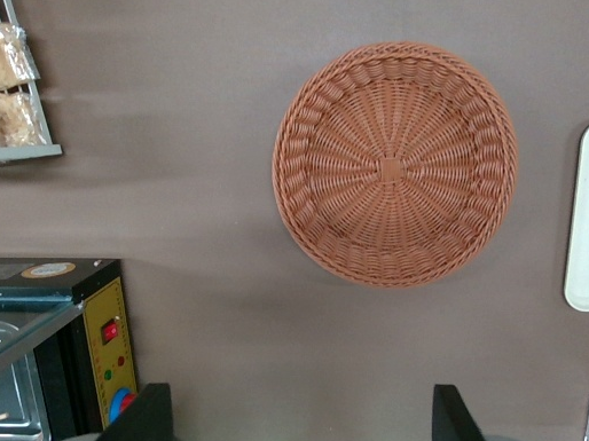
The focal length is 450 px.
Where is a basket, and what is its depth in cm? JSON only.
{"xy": [395, 159], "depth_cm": 57.1}
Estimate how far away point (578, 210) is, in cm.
59.5
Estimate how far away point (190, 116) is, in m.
0.576
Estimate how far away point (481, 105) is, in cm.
51.9
